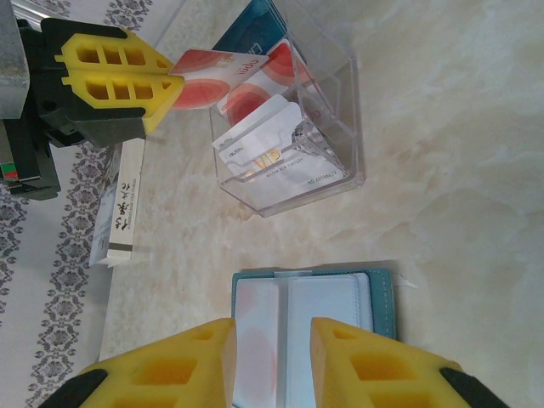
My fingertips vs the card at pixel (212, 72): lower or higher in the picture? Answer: The fingertips are lower in the picture.
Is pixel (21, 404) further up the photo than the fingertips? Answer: No.
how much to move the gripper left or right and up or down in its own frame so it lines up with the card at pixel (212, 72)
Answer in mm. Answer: Go 37 millimetres left and 58 millimetres up.
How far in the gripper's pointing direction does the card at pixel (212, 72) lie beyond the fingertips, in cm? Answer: 15.4 centimetres more.
